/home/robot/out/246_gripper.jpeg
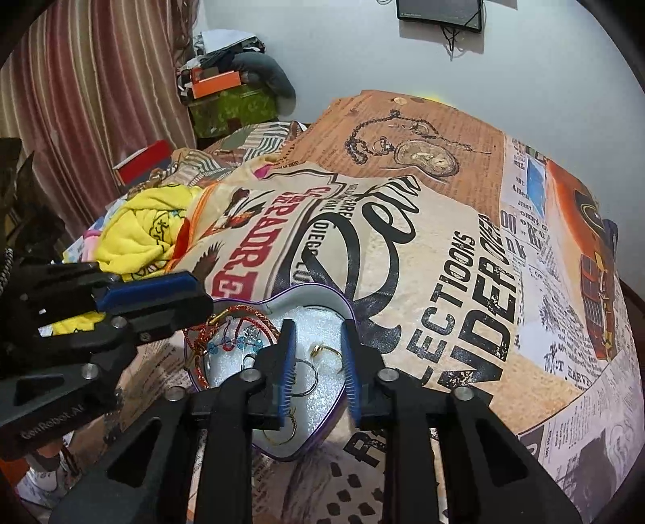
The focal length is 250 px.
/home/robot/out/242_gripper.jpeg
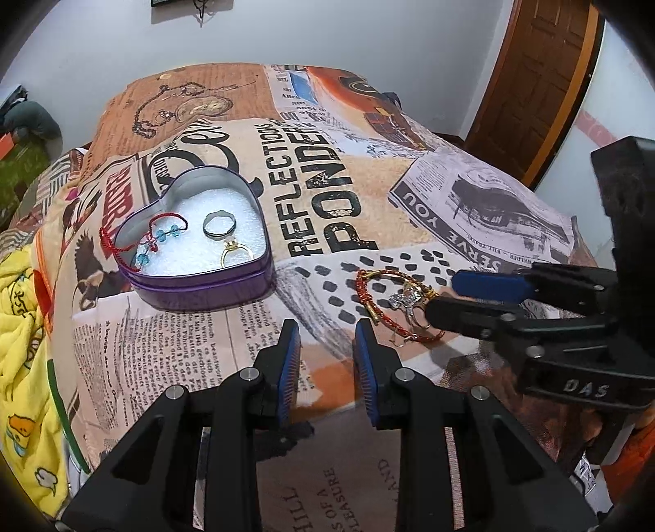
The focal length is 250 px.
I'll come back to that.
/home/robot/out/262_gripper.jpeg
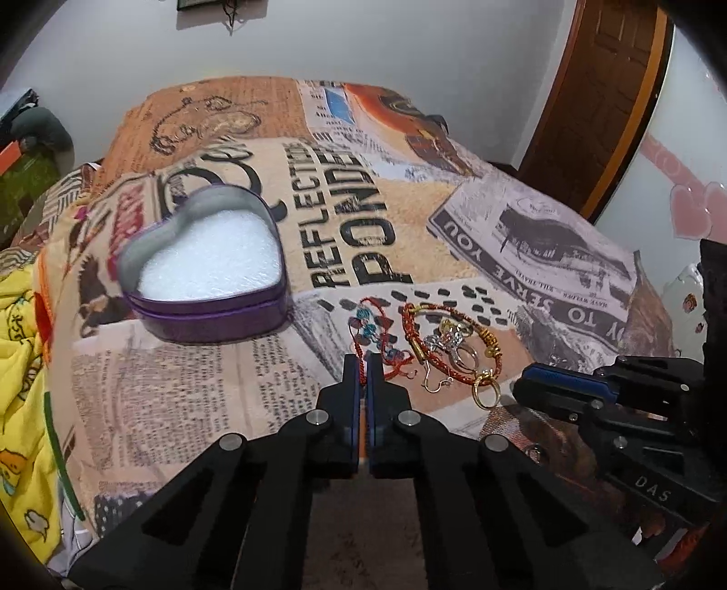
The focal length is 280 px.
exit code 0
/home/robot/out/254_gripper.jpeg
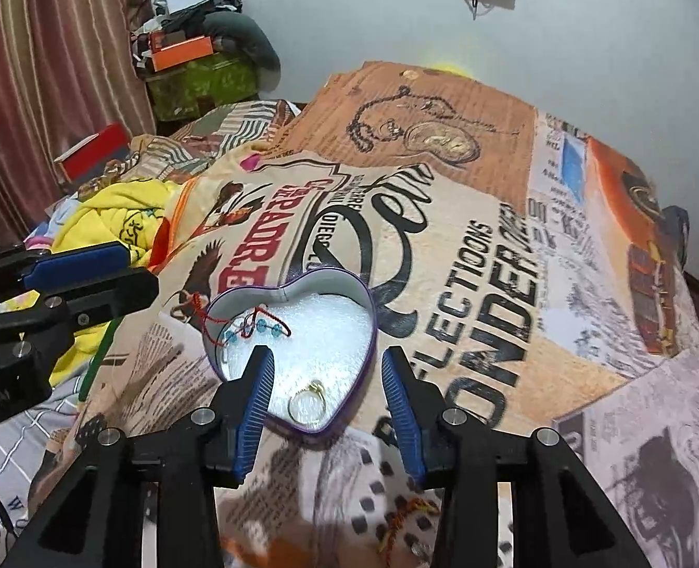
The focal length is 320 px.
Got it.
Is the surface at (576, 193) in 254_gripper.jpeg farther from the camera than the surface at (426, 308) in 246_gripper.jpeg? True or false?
True.
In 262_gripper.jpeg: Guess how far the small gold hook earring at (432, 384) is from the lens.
14.3 cm.
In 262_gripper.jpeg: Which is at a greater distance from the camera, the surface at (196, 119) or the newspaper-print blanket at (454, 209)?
The surface at (196, 119).
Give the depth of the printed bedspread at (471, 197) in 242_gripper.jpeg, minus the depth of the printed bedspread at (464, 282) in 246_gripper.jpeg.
10.8 cm.
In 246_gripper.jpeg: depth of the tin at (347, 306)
13.8 cm.
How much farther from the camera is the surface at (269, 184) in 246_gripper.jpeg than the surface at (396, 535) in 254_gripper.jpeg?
26.1 cm.
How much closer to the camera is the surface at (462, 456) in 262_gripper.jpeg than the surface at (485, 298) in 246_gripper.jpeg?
8.8 cm.
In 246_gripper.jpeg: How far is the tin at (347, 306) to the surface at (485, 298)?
10.7 cm.
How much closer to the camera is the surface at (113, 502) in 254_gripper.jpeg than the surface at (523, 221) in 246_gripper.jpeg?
25.3 cm.
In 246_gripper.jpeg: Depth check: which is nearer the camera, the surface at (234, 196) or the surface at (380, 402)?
The surface at (380, 402).
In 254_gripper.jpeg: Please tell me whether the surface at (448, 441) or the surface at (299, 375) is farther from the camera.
The surface at (299, 375).
